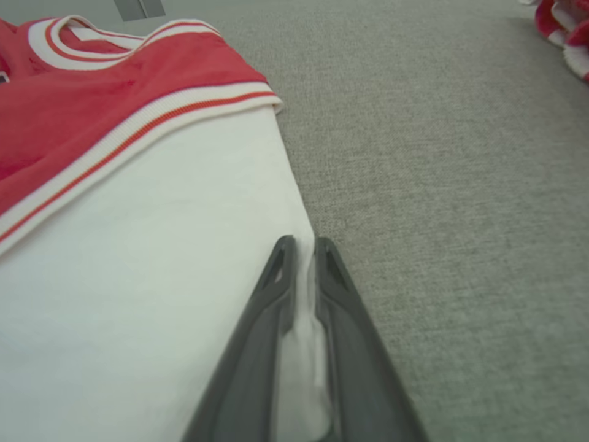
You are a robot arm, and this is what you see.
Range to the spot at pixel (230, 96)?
Close to 12.8 centimeters.

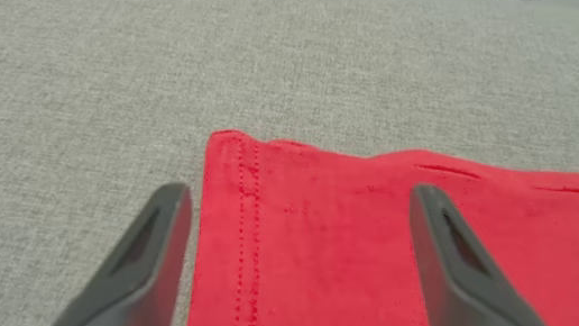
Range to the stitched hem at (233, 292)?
Close to 15.0 centimeters.

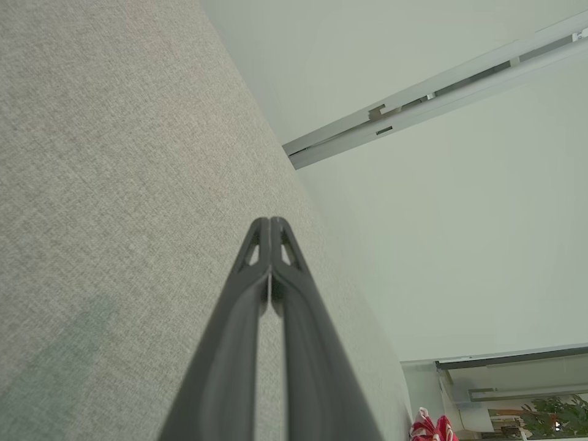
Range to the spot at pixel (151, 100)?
Close to 19.7 centimeters.

